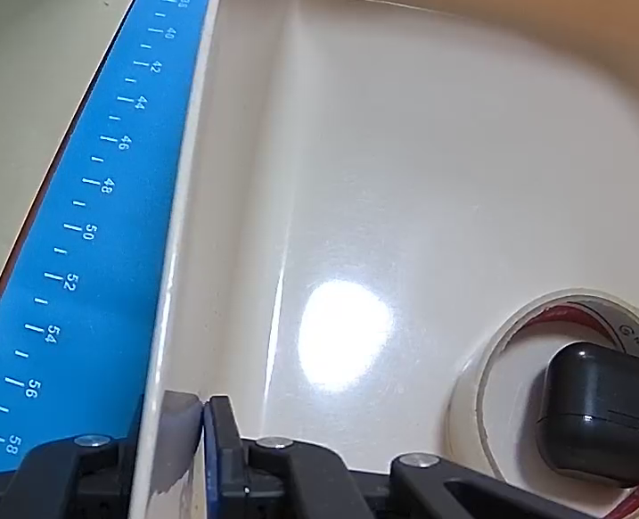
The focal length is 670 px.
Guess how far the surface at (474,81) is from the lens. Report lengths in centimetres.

27.0 centimetres

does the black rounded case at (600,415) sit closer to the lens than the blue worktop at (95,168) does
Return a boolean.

true

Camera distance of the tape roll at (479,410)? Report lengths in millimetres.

193 millimetres

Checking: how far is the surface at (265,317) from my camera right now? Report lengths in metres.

0.209 metres

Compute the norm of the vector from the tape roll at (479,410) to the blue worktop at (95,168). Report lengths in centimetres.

15.4 centimetres

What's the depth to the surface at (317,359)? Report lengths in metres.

0.209 metres

